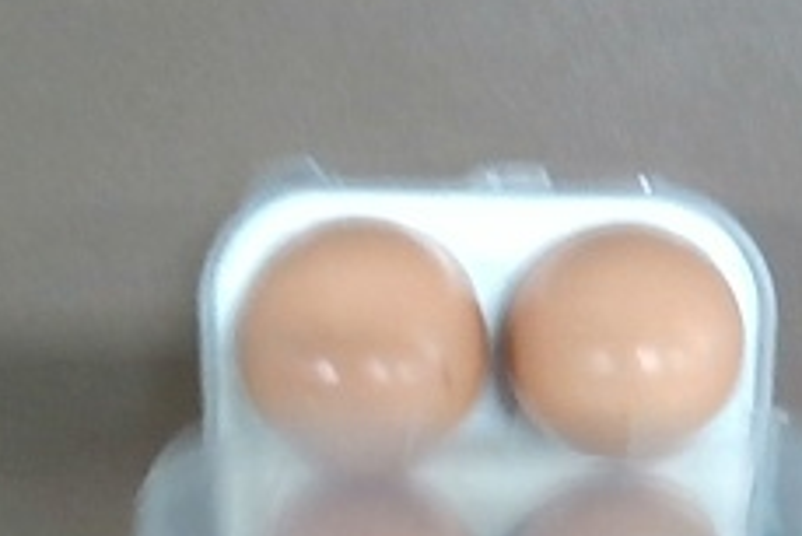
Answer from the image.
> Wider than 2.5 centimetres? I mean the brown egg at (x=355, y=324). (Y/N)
Y
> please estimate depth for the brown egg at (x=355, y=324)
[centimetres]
22.1 centimetres
